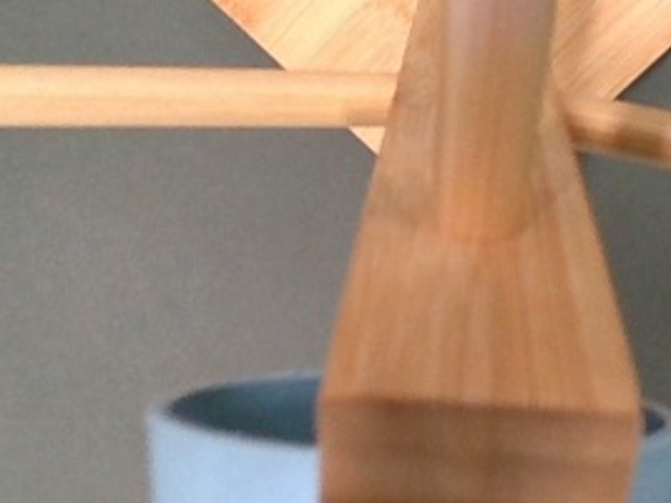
the surface at 76,147 to the surface at 559,220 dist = 36.0 centimeters.
camera range to the surface at 559,220 = 10.8 centimeters.
the surface at 647,303 camera range = 43.4 centimeters.
the surface at 647,303 to the surface at 591,305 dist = 36.5 centimeters.
foreground pick, the surface at 591,305 vs the surface at 182,36 = The surface at 591,305.
the surface at 280,481 camera depth = 12.0 centimeters.
the surface at 76,147 camera range = 43.9 centimeters.
true distance the surface at 280,481 to the surface at 317,59 = 29.8 centimeters.
